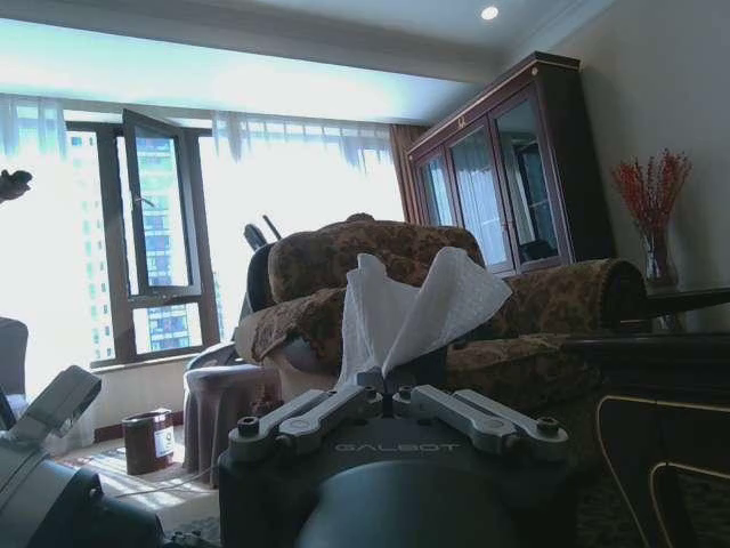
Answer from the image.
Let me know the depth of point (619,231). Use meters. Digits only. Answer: 2.756
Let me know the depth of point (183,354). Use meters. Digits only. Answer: 3.280
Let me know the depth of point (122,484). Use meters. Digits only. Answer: 1.866
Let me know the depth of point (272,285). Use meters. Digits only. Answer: 1.633
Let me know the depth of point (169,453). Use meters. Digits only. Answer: 2.088
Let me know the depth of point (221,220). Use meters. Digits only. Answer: 3.502
